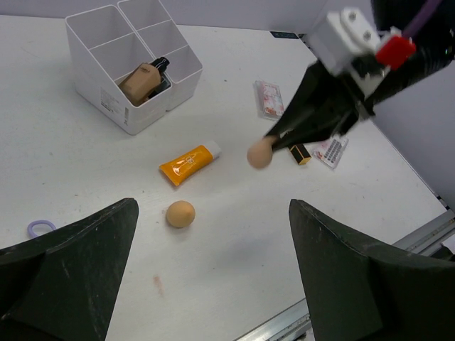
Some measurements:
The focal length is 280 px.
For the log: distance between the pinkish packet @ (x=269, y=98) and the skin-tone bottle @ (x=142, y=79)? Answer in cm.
32.3 cm

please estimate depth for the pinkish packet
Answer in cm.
65.6 cm

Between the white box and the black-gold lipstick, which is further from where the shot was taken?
The black-gold lipstick

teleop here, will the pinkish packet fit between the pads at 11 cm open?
Yes

